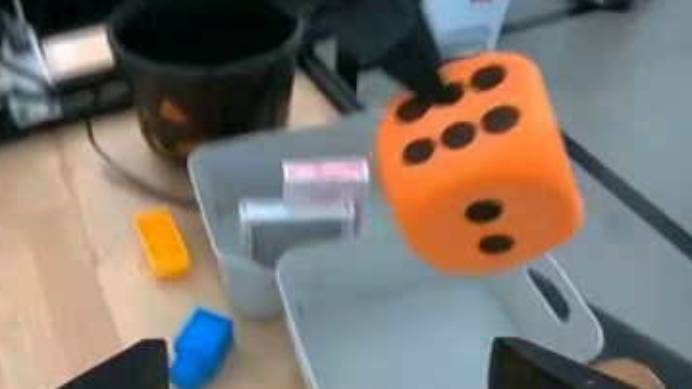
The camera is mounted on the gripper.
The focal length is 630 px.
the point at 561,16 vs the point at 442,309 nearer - The point at 442,309
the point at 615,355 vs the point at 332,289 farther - The point at 615,355
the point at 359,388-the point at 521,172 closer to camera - The point at 521,172
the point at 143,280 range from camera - 51cm
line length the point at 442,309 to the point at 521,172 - 25cm
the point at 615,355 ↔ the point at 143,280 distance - 70cm
